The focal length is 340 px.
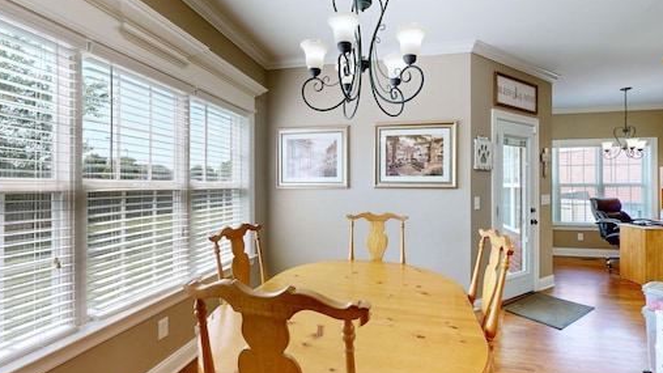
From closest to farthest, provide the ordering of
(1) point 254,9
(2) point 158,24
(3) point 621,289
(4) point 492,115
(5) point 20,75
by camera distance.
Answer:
(5) point 20,75
(2) point 158,24
(1) point 254,9
(4) point 492,115
(3) point 621,289

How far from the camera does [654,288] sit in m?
2.17

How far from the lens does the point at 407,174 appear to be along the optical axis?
3372 millimetres

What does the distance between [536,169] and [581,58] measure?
4.17 ft

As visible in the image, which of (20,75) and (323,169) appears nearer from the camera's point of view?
(20,75)

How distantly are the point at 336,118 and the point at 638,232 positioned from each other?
162 inches

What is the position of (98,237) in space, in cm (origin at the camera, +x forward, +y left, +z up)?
(183, 124, -27)

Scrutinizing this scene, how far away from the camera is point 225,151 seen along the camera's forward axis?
10.0 ft

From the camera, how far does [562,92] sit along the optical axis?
4.91 m

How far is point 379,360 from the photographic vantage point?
106 centimetres

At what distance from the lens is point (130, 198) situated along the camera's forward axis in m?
2.04

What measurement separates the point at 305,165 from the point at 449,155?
58.1 inches

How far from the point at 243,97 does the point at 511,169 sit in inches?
119

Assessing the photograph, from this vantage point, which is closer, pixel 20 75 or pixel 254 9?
pixel 20 75

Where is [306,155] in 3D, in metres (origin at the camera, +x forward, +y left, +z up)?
(3.62, 0.26, 0.34)

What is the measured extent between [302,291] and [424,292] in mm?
1148

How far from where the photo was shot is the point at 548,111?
4.11 metres

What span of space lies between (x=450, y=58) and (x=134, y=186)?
2.93 metres

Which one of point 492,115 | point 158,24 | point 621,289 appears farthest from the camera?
point 621,289

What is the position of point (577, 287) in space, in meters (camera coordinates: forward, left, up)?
(4.18, -3.09, -1.26)

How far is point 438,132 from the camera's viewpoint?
10.8 feet

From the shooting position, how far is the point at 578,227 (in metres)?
5.86
